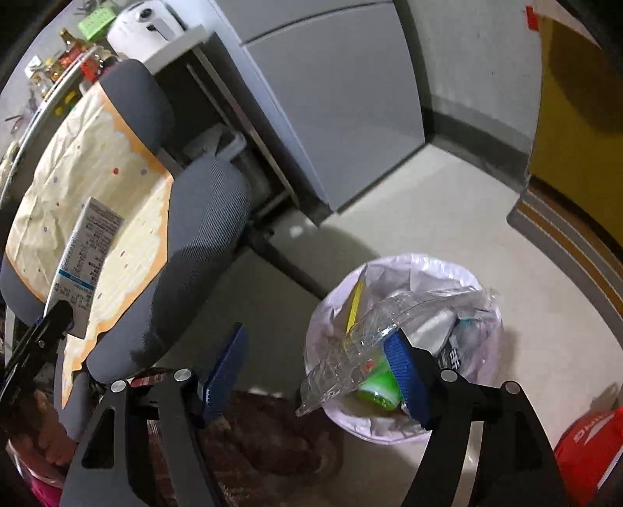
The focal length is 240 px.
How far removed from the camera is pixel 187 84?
2.176ft

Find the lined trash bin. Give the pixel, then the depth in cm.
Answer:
[393,429], 25.3 cm

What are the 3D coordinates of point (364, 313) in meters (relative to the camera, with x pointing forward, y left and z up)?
(0.372, -0.080, -0.075)

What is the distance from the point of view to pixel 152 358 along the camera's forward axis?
0.760ft

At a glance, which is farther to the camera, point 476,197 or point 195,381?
point 476,197

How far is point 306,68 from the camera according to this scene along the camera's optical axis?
0.430 meters

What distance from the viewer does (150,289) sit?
0.243m

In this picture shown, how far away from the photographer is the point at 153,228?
339 mm

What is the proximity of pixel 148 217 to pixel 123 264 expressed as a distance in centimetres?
10.9

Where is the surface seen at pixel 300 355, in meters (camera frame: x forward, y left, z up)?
(0.628, 0.036, -0.247)

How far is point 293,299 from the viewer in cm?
73.0

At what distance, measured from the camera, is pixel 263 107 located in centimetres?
57.6

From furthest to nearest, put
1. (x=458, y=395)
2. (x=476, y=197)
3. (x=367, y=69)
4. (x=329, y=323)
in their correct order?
(x=476, y=197) → (x=367, y=69) → (x=329, y=323) → (x=458, y=395)

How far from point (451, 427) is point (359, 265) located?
25.93 inches

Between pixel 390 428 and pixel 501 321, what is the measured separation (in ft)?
0.680

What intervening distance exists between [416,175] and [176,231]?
799 mm

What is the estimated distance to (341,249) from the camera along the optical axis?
0.748m

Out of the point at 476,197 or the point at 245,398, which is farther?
the point at 476,197

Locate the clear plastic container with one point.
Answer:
(374, 335)
